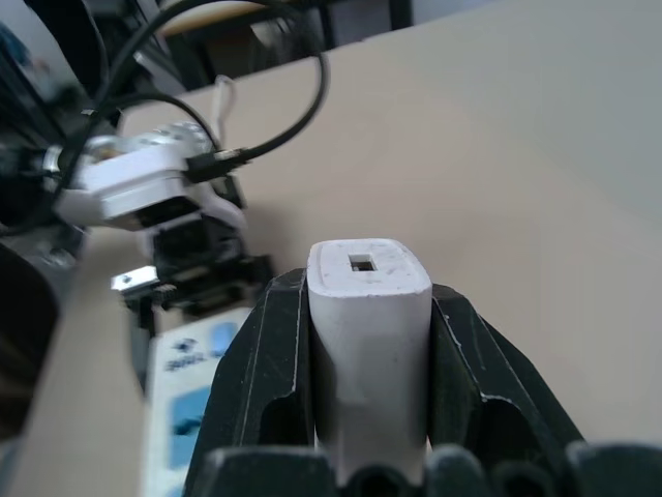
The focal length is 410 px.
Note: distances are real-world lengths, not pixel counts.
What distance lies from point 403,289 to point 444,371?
1.5cm

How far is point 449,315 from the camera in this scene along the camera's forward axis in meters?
0.072

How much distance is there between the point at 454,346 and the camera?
66mm

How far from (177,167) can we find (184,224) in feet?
0.149

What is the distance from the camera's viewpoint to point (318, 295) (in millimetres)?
70

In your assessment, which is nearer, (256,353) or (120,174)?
(256,353)

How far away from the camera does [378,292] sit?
6.9 cm

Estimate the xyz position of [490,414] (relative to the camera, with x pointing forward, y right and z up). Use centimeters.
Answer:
(6.0, 2.5, -2.5)

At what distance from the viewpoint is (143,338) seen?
0.792 feet

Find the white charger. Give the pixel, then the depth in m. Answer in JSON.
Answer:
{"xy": [367, 330], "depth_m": 0.069}

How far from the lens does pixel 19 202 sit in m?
0.288

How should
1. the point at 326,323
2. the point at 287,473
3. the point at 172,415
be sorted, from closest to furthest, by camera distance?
1. the point at 287,473
2. the point at 326,323
3. the point at 172,415

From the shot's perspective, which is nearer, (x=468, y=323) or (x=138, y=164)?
(x=468, y=323)

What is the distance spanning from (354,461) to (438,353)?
0.026 meters

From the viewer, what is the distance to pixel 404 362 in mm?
71

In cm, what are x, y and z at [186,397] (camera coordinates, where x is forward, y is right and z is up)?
(20.1, -6.9, -7.4)

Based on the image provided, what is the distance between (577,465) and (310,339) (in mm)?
42

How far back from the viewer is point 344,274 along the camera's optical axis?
75 millimetres
